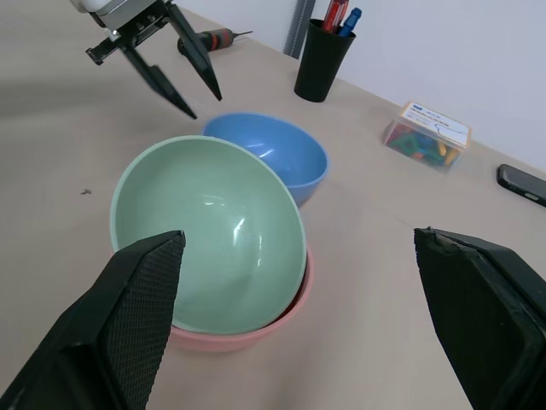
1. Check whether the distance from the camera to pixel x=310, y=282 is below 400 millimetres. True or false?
True.
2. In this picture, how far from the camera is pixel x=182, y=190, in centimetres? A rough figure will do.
About 25 centimetres.
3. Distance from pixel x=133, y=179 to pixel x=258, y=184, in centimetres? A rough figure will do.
About 9 centimetres.
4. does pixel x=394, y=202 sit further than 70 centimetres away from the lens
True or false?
False.
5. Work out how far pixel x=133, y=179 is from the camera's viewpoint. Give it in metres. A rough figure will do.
About 0.20 metres.
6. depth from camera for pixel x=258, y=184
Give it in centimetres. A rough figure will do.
About 26 centimetres.
